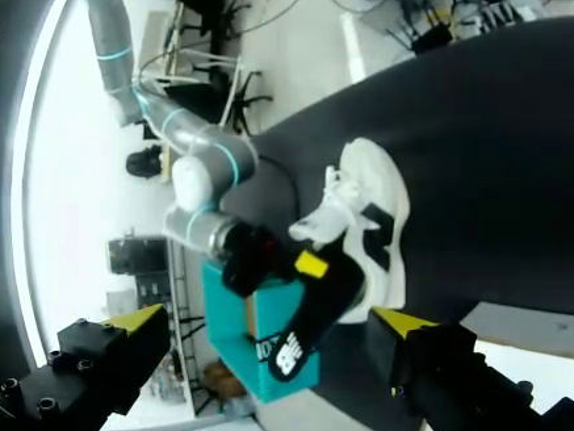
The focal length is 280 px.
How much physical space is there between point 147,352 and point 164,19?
4.300 meters

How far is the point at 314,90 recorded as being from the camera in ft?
5.745

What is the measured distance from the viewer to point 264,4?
2.251 m

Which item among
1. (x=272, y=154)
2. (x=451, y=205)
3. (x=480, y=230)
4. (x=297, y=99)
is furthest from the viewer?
(x=297, y=99)

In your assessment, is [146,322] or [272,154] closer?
[146,322]

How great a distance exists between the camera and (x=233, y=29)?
2.943 m

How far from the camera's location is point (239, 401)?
2.729m

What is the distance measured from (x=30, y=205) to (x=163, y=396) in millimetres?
2839

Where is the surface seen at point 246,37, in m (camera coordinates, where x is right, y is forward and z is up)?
(-0.430, 2.620, 1.990)

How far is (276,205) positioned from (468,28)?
40.08 inches

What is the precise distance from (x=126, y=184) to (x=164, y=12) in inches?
100.39

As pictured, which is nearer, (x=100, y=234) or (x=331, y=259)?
(x=331, y=259)

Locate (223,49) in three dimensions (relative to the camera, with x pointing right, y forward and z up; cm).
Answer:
(-82.4, 319.1, 224.2)

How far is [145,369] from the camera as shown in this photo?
81mm

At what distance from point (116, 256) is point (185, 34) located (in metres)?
3.053

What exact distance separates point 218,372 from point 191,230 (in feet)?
10.677

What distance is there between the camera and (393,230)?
1.317 feet

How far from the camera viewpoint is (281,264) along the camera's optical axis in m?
0.437

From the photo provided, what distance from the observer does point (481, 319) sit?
247mm

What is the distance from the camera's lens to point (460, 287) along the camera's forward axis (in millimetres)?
327

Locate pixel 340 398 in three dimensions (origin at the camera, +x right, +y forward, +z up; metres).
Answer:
(0.130, 0.531, -0.422)

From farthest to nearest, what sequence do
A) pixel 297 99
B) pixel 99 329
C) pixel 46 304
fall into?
pixel 46 304 > pixel 297 99 > pixel 99 329

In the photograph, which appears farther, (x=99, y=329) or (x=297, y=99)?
(x=297, y=99)
